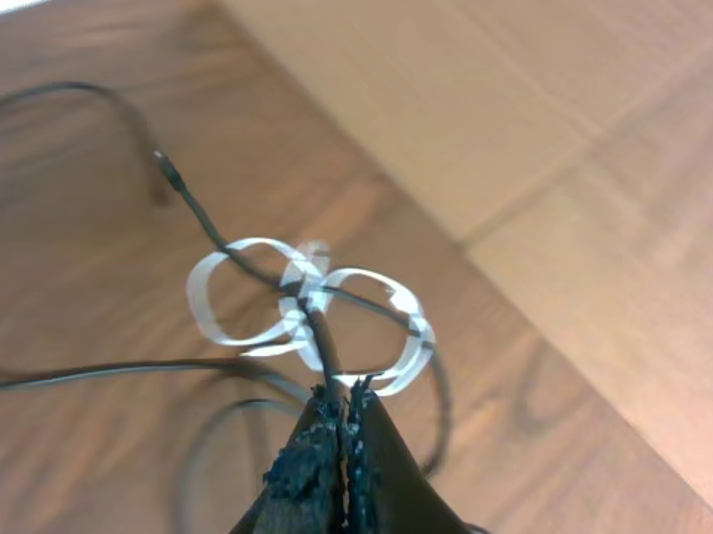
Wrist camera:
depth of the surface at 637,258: 36.6cm
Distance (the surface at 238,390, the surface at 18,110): 28.7cm
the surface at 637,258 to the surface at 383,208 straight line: 21.4cm
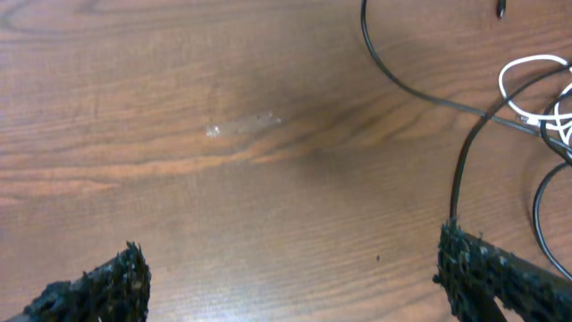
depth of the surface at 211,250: 28.5cm
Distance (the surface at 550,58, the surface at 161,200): 46.7cm
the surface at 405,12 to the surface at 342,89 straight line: 13.7cm
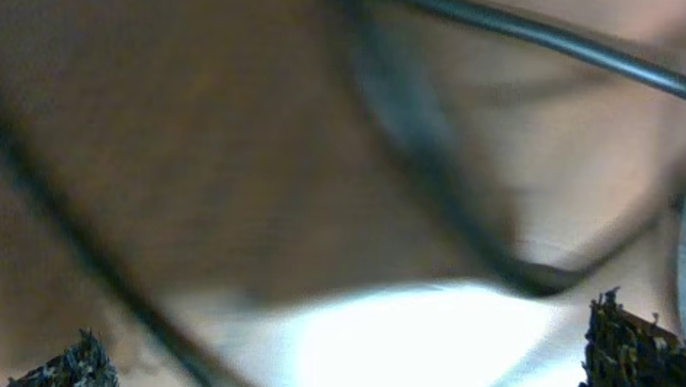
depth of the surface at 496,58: 10.8cm
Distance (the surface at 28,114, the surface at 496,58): 10.2cm
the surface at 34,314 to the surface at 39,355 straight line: 1.0cm
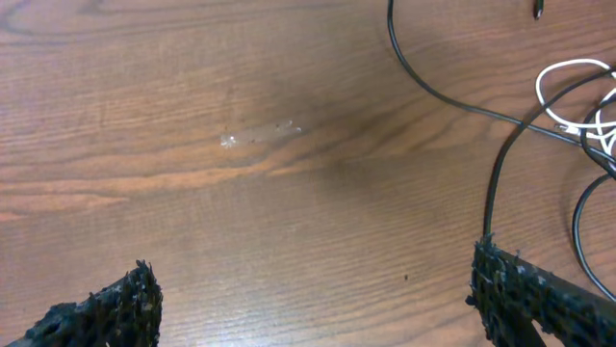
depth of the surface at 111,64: 35.1cm
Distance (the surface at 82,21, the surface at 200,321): 36.9cm
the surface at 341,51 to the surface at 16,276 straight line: 39.0cm
